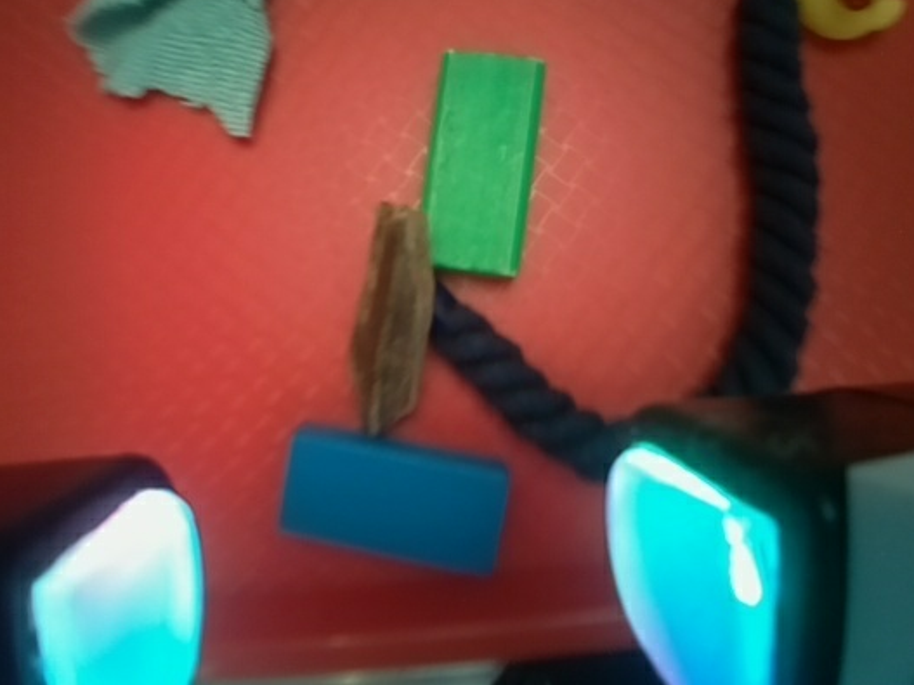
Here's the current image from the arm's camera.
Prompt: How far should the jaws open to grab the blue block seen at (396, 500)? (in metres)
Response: 0.031 m

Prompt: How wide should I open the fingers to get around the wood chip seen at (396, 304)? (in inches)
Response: 0.8 in

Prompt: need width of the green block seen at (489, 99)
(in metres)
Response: 0.029 m

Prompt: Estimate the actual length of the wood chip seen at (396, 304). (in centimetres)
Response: 6.4 cm

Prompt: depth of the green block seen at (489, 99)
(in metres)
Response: 0.161 m

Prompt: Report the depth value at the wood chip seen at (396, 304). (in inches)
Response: 6.1 in

